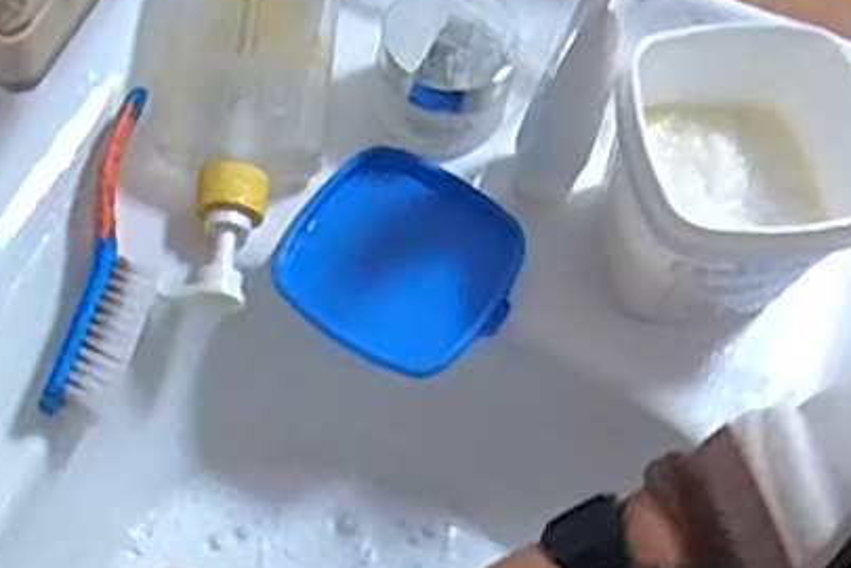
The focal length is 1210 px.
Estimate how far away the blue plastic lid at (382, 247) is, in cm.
53.5
